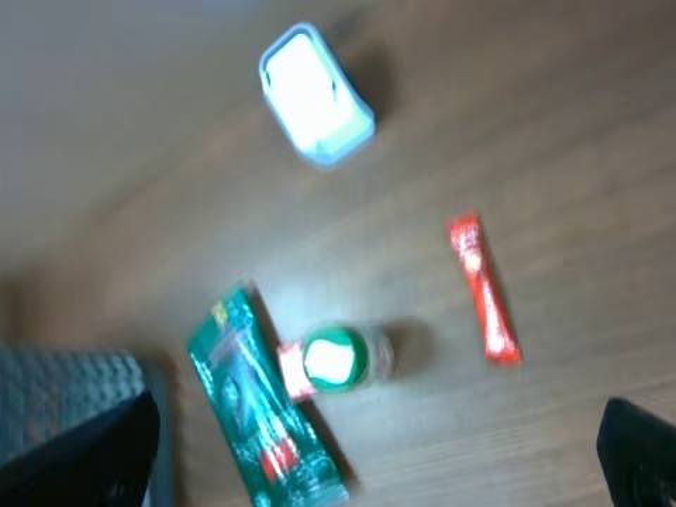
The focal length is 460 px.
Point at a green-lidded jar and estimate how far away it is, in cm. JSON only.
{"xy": [347, 361], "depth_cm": 43.5}
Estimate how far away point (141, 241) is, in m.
0.75
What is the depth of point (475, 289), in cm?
46.4
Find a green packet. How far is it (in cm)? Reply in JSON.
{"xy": [288, 469], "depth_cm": 53.0}
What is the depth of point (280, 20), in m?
0.55
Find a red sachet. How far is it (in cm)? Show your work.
Location: (465, 234)
Edge pixels: (461, 217), (505, 363)
Size in the image = sqrt((505 - 461)^2 + (363 - 217)^2) = 152 px
True size ≈ 15.4 cm
Depth = focal length * true size / size in the image = 460 * 15.4 / 152 = 46.6 cm
